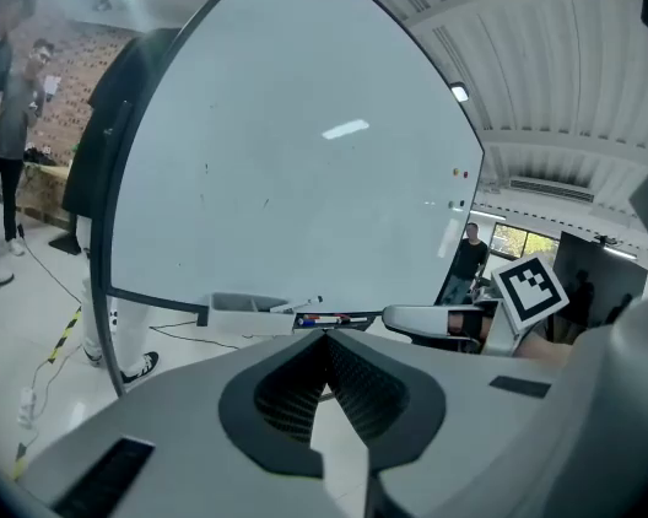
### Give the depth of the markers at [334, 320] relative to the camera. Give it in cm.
Roughly 49.4 centimeters from the viewpoint.

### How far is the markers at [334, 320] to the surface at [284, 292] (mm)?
Estimated: 170 millimeters.

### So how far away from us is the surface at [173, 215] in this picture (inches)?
Looks like 10.1 inches.

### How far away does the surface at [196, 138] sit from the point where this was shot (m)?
It's 0.228 meters away.

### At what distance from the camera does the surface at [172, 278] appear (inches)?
Somewhere near 11.4 inches.

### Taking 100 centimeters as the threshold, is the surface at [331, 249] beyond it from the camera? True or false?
false

